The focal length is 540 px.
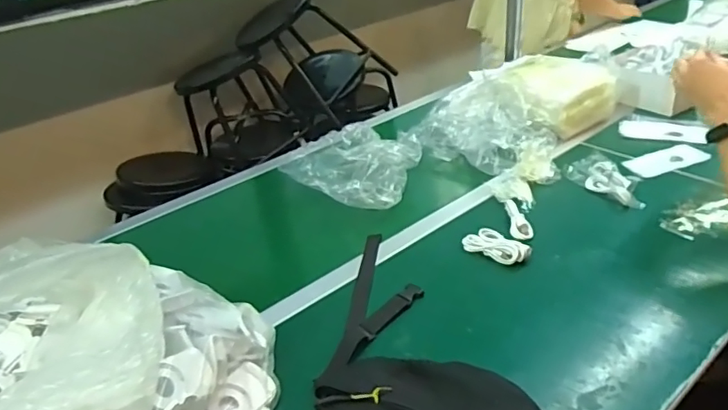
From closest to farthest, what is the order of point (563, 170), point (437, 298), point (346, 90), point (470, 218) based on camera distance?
point (437, 298) → point (470, 218) → point (563, 170) → point (346, 90)

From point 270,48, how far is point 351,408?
1598 mm

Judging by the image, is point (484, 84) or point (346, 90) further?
point (346, 90)

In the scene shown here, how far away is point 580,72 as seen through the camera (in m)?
1.32

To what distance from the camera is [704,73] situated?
2.814ft

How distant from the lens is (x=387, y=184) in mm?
1079

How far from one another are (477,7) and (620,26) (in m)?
0.56

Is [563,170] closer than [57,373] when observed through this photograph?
No

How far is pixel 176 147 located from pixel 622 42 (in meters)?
1.68

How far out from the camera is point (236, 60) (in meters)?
2.12

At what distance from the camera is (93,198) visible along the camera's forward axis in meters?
1.89

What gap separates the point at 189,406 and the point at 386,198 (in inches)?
22.02

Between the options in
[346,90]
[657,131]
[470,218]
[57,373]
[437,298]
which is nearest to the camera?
[57,373]

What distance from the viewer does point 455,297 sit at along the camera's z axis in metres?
0.81

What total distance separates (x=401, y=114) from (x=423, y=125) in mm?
153

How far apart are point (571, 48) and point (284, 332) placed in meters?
1.70

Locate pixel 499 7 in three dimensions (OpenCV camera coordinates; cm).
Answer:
(54.8, -79.7, 219.2)

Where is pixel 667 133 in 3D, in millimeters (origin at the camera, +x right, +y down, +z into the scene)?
(703, -166, 1255)

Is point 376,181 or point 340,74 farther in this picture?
point 340,74

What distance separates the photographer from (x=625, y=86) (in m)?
1.39

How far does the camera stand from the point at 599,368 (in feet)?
2.21

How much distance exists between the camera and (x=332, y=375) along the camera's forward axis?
69.6cm

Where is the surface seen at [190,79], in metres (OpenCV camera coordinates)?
(-0.672, -0.487, 2.100)
